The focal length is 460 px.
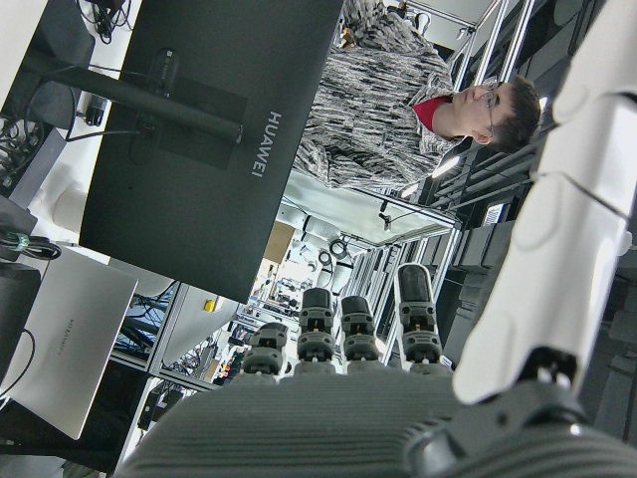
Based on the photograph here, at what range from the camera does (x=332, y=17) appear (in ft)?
2.39

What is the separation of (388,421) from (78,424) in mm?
915

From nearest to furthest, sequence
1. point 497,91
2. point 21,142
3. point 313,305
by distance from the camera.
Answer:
point 313,305, point 21,142, point 497,91

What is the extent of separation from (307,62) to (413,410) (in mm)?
714

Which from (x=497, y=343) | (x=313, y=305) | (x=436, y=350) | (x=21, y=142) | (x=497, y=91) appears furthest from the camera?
(x=497, y=91)

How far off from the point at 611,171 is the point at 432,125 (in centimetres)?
161.0

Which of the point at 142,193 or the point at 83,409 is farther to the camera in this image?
the point at 83,409

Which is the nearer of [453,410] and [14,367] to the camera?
[453,410]

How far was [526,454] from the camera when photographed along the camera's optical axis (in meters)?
0.07

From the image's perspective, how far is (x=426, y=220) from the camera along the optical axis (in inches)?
96.42

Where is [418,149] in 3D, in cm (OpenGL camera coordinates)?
(35.1, 33.0, -164.7)

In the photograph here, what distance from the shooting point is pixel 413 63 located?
62.38 inches

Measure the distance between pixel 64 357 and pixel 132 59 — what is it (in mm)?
565

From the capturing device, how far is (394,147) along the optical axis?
5.409 feet

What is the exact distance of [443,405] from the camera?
0.330 feet

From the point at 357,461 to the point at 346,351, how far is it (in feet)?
0.41

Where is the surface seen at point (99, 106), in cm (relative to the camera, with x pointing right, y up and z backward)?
(-42.4, 26.2, -88.5)

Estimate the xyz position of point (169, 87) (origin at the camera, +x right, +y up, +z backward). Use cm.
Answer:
(-24.5, 25.3, -75.2)

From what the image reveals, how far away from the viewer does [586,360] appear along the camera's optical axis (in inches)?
3.09

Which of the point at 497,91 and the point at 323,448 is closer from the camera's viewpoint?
the point at 323,448

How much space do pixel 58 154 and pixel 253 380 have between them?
808 millimetres

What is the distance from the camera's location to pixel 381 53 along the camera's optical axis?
1.59m

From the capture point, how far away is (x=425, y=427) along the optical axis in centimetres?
9.0
